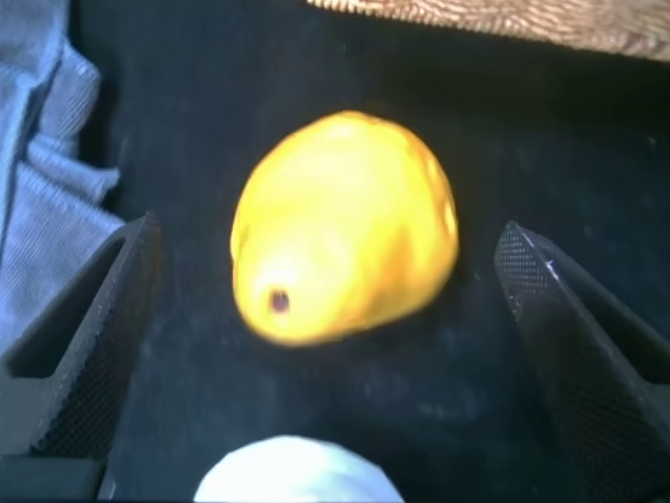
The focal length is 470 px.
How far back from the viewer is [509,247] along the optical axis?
124mm

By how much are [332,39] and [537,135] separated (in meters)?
0.08

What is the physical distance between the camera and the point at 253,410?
0.20 meters

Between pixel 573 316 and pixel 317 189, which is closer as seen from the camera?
pixel 573 316

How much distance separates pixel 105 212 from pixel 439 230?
0.431 ft

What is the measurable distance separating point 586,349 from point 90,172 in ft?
0.55

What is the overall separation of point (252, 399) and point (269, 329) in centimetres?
10.0

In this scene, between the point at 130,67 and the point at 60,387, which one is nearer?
the point at 60,387

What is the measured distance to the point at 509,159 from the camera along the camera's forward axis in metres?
0.17

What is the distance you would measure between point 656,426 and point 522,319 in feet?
0.14

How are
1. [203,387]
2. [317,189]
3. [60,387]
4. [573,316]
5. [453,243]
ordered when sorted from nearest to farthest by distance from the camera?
[60,387]
[573,316]
[317,189]
[453,243]
[203,387]

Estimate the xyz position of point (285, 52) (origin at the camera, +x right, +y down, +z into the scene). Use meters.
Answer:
(-0.018, -0.072, 0.167)

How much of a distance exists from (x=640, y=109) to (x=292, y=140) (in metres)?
0.12

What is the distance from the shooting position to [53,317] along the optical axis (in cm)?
8.7

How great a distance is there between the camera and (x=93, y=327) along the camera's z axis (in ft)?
0.28

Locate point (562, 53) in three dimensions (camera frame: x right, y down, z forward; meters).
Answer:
(0.076, -0.066, 0.163)

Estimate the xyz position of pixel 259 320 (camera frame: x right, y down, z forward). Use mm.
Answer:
(-18, 16, 107)

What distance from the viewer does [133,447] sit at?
0.669 ft

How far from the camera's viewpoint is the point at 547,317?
4.15 inches

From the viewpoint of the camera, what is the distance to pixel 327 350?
0.617 ft

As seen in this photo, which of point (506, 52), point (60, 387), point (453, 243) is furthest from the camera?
point (506, 52)

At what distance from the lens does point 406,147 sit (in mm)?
132

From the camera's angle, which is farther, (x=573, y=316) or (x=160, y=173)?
(x=160, y=173)
